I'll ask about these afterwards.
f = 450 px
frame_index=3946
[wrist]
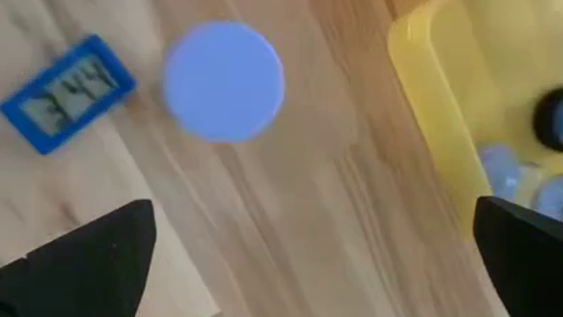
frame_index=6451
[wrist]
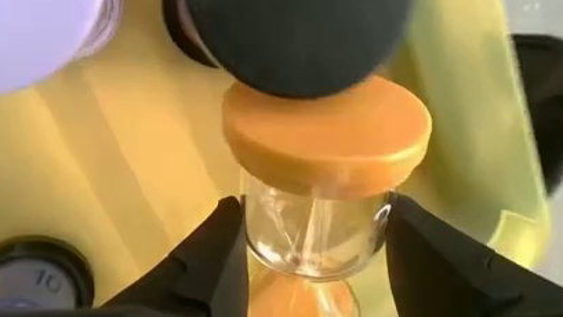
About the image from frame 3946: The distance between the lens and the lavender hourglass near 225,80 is 16.0 cm.
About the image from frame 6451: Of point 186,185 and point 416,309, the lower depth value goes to point 416,309.
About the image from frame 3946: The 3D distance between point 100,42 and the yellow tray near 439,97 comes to 17.8 cm.
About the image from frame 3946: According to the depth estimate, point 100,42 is 23.0 cm from the camera.
